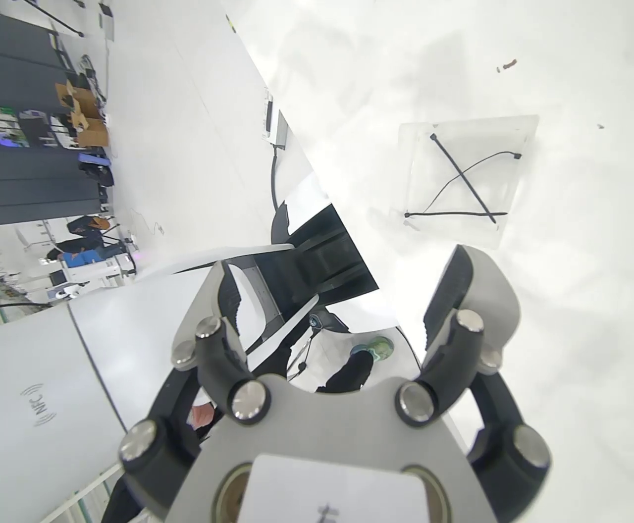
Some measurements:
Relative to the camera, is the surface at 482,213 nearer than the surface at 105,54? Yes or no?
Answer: yes
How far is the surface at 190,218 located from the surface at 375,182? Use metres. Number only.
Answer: 2.533
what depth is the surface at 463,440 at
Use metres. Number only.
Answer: 0.273
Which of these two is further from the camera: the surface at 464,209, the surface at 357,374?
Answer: surface at 357,374
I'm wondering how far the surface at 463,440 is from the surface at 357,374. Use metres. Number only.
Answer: 0.750
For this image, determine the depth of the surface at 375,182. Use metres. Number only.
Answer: 0.260
